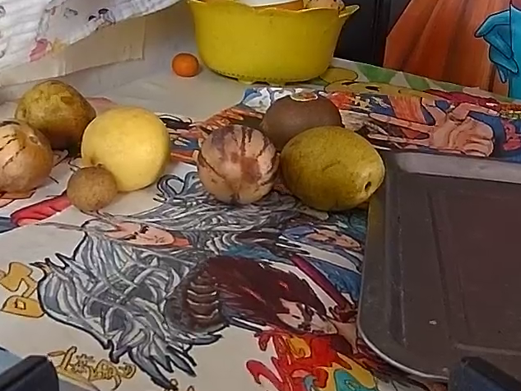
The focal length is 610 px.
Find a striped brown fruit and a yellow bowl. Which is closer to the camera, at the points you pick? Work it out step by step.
Striped brown fruit: pixel (237, 164), depth ≈ 36.7 cm
Yellow bowl: pixel (267, 39), depth ≈ 68.9 cm
Comparison: 36.7 < 68.9
Closer to the camera: striped brown fruit
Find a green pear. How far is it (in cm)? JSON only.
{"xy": [333, 168], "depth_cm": 36.7}
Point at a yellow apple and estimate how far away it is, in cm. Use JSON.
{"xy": [126, 147], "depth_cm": 37.0}
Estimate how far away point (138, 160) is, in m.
0.37
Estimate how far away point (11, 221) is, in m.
0.34
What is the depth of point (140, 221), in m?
0.35
